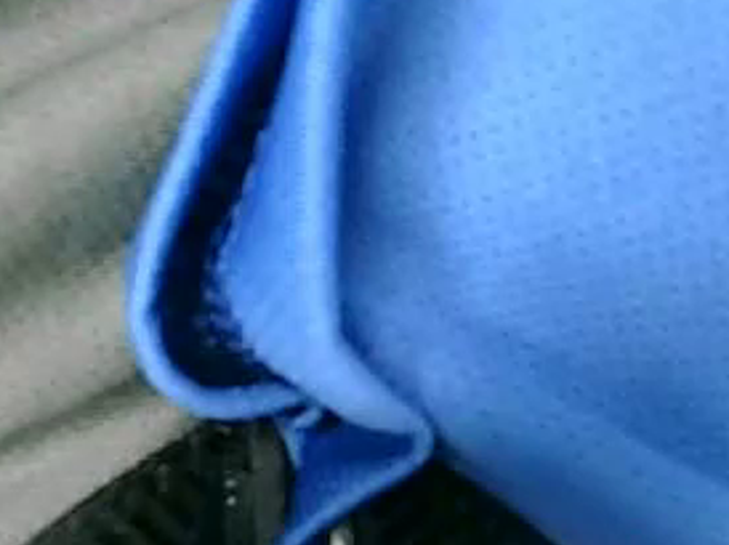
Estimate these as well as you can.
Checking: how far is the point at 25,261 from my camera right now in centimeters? 11.2 cm from the camera.
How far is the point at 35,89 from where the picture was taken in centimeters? That's 10.8 cm.
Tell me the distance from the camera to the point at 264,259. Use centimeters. Its depth is about 11.0 cm.
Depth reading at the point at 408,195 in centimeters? About 10.9 cm from the camera.
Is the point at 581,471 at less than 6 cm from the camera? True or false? False.
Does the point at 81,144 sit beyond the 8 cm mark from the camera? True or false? True.
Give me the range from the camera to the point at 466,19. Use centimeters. 10.5 cm.
